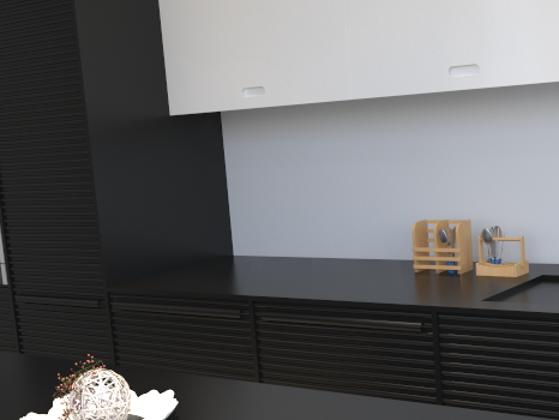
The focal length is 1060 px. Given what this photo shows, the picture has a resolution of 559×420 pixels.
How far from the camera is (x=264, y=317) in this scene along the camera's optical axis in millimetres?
3806

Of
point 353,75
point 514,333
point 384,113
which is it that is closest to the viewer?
point 514,333

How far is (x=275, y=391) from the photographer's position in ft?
8.27

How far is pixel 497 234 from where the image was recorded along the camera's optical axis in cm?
393

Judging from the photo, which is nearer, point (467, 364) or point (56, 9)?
point (467, 364)

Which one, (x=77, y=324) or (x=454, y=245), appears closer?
(x=454, y=245)

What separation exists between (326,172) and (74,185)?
1064mm

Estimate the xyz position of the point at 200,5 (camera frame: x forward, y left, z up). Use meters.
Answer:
(4.43, 0.32, 0.83)

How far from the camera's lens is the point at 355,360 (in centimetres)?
362

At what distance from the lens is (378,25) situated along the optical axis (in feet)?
12.9

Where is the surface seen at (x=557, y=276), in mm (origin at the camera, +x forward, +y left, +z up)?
(3753, -969, -235)

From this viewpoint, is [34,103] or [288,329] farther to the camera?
[34,103]

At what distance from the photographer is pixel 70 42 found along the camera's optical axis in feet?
13.9

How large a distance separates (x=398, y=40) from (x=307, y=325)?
3.53ft

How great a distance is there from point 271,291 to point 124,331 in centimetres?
75

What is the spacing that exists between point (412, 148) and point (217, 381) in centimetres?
190

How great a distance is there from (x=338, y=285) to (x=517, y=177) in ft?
2.60

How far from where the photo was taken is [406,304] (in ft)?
11.3

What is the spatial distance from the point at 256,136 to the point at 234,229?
46cm

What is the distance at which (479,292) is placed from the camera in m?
3.56

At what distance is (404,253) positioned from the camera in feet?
14.4

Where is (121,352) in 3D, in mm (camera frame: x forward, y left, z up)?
(4327, 649, -584)

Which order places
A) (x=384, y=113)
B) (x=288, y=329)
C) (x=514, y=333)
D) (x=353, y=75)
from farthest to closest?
(x=384, y=113), (x=353, y=75), (x=288, y=329), (x=514, y=333)
